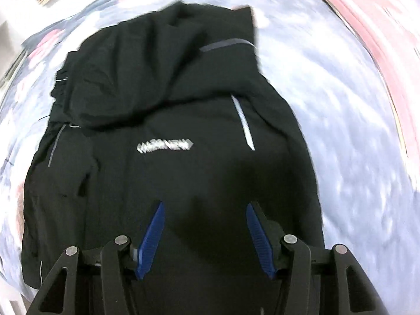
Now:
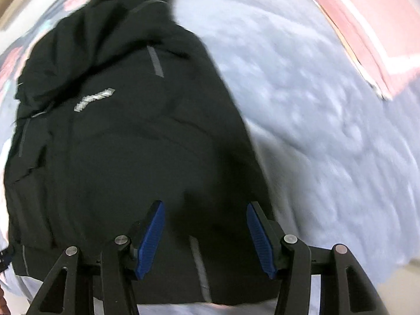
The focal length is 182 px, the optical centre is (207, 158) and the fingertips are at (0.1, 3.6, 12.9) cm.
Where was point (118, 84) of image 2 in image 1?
[197, 137]
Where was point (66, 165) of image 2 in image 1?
[122, 211]
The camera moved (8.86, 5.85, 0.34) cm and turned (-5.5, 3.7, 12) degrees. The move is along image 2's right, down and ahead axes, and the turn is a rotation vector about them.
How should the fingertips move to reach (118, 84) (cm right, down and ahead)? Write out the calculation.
Same point in image 1: (197, 137)
Lens distortion: too large to triangulate
Estimated depth ≈ 20.7 cm
Right of the camera ≈ -11.8 cm
Down from the camera ≈ -9.7 cm
Offset = (right, down, depth) − fingertips = (-11.8, -9.7, 20.7) − (0.1, 3.6, 12.9) = (-11.9, -13.3, 7.8) cm
Between the fingers? no
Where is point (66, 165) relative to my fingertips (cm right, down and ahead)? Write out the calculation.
Same point in image 1: (122, 211)
Lens distortion: too large to triangulate
Estimated depth ≈ 19.4 cm
Right of the camera ≈ -19.2 cm
Down from the camera ≈ 0.9 cm
Offset = (right, down, depth) − fingertips = (-19.2, 0.9, 19.4) − (0.1, 3.6, 12.9) = (-19.3, -2.7, 6.5) cm
Between the fingers? no
